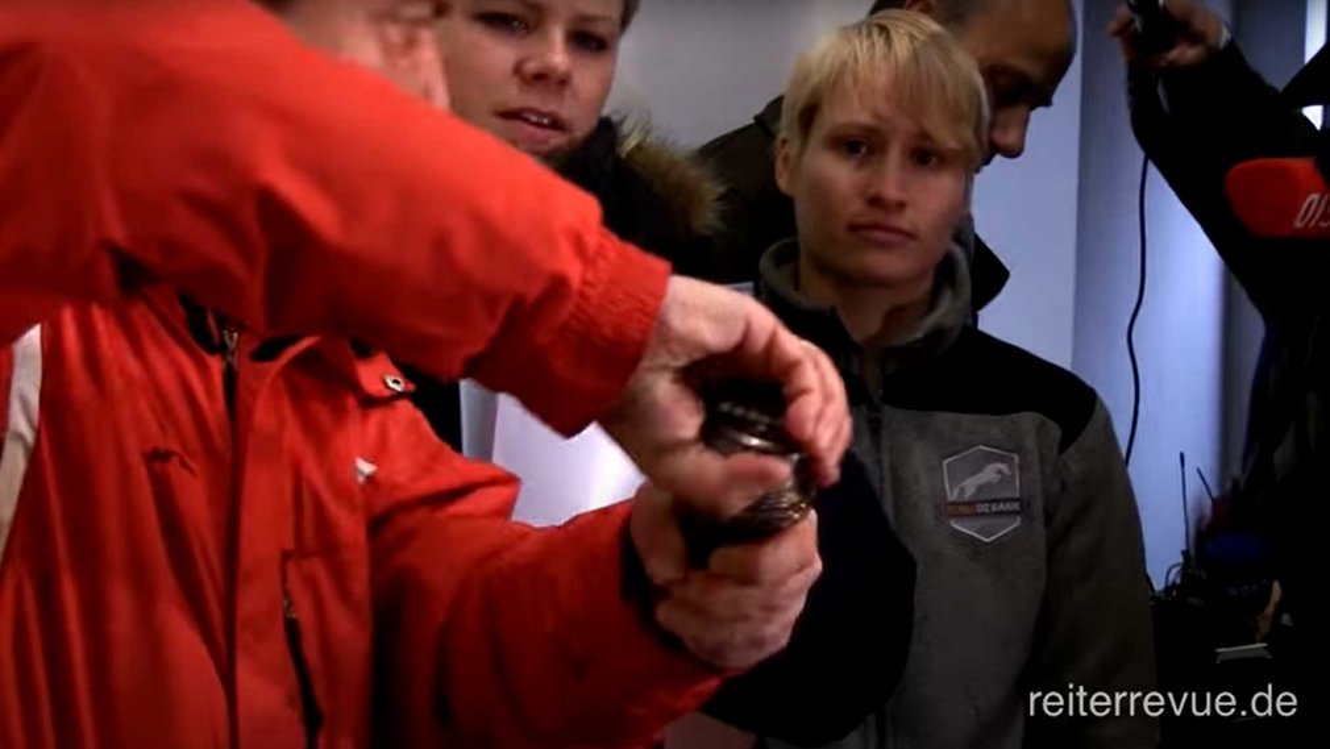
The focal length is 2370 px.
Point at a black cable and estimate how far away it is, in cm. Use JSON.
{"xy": [1133, 328], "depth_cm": 301.8}
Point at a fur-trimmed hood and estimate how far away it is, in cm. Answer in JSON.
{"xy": [648, 191], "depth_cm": 240.1}
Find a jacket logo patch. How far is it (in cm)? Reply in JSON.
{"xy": [983, 492], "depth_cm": 239.0}
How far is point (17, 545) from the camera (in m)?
1.643
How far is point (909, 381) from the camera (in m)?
2.410
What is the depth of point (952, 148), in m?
2.434
